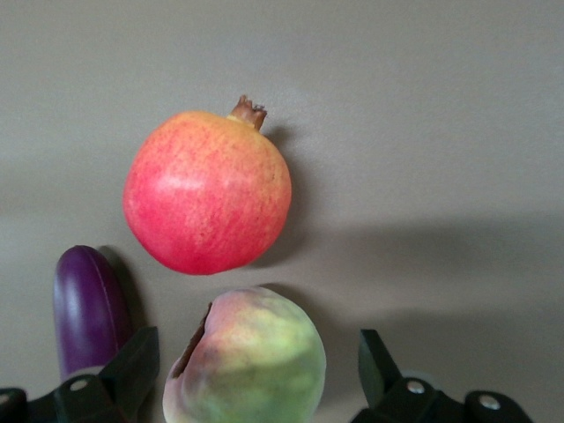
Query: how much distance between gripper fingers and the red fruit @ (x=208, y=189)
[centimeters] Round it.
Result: 8 centimeters
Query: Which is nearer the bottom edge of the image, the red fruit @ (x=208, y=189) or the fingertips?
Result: the fingertips
